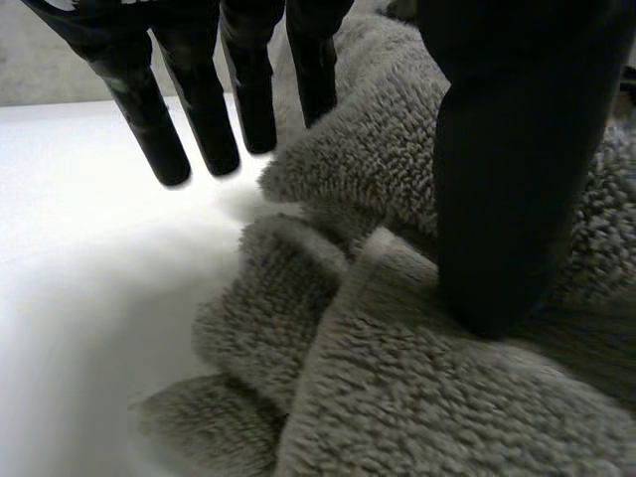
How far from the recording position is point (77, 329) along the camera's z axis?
250mm

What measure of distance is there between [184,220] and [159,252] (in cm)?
5.6

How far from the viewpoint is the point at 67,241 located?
0.33 metres

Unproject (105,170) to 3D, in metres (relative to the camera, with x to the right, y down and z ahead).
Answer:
(-0.246, -0.083, 0.448)

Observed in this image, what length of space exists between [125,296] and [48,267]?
0.237ft

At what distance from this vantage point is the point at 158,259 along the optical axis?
1.053 ft

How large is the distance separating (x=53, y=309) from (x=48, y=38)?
0.56m

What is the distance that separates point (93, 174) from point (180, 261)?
0.20 m

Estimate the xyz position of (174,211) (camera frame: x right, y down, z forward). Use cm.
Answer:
(-14.4, -3.1, 38.8)

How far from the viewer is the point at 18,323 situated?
0.813 ft

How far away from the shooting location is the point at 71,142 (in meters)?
0.50

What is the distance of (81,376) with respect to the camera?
0.730 feet

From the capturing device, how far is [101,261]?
310 millimetres

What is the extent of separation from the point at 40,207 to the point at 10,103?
0.37 metres

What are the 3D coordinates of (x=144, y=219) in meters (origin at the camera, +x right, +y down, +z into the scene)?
(-0.166, -0.022, 0.370)

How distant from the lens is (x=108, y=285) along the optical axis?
0.29 meters

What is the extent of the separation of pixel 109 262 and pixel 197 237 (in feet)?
0.25

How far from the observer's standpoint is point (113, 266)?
12.11 inches
